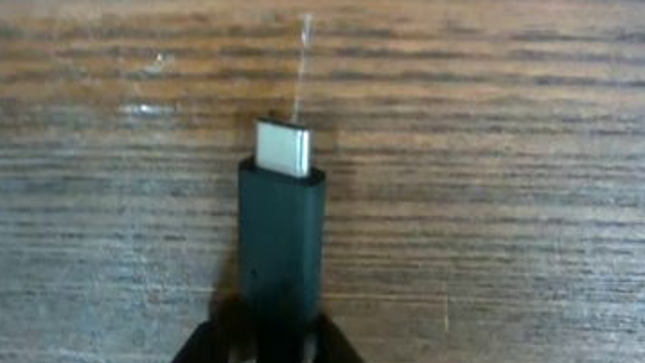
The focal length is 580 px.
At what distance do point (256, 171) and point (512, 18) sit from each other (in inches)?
1.56

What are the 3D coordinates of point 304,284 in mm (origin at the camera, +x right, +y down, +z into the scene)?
(-3, 15, 86)

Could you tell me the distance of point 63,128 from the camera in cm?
8.3

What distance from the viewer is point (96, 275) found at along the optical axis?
0.09 m

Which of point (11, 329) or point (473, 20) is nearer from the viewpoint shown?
point (473, 20)

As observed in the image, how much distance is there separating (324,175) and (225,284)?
2.6cm

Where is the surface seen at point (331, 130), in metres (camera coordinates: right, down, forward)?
(0.001, -0.007, 0.083)

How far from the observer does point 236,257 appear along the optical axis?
0.303 feet

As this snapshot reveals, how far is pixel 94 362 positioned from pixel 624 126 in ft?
0.30

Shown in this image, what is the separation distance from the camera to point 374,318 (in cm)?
9.7

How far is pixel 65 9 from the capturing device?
0.07m

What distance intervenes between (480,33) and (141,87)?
4.7 centimetres

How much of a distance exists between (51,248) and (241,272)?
32 mm

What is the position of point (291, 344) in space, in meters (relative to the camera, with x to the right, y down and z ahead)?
(-0.005, 0.025, 0.092)

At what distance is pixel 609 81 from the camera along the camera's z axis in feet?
0.26

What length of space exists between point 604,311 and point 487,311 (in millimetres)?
18

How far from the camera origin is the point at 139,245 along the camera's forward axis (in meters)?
0.09

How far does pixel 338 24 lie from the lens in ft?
0.25

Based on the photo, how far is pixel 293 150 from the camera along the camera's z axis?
0.08m
